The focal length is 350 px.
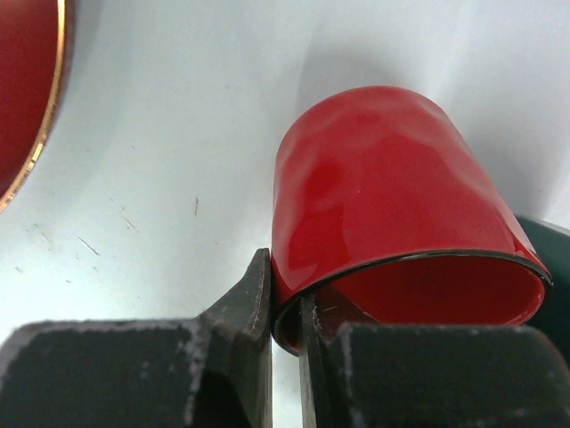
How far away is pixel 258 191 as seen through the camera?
19.7cm

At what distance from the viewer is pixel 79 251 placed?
0.201 metres

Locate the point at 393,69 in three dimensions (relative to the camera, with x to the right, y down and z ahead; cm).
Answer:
(5.4, -7.6, 18.0)

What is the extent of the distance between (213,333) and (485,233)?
3.02 inches

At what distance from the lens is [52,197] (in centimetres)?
18.9

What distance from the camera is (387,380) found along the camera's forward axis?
0.031 m

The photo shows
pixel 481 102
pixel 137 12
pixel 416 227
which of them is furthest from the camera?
pixel 481 102

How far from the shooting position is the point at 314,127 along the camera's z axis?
0.126m

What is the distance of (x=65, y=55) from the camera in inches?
6.56

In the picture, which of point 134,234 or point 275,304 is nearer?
point 275,304

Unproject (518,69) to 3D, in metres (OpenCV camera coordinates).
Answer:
(0.123, -0.079, 0.185)

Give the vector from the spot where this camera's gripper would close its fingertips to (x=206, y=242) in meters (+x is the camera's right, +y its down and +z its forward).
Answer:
(-0.048, -0.001, 0.056)

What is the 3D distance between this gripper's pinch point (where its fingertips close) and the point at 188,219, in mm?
77

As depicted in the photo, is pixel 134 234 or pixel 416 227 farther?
pixel 134 234

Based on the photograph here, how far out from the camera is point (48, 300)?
0.690 feet

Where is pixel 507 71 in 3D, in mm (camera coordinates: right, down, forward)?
(117, -78, 185)

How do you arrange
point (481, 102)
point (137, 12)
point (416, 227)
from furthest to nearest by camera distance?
point (481, 102)
point (137, 12)
point (416, 227)

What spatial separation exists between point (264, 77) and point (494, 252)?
0.137 m

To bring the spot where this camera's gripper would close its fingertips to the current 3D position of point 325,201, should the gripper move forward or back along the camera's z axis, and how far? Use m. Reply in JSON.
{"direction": "back", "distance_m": 0.048}

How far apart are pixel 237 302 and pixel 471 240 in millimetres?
60

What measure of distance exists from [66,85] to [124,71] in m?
0.030

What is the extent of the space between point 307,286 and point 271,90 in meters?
0.120

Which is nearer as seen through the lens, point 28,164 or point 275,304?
point 275,304

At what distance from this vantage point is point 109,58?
0.554ft

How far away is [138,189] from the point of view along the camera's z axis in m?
0.192

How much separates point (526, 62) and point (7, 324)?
1.107 feet

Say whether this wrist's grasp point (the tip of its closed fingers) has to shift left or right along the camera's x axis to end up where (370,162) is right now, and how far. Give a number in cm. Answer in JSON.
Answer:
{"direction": "right", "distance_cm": 2.5}
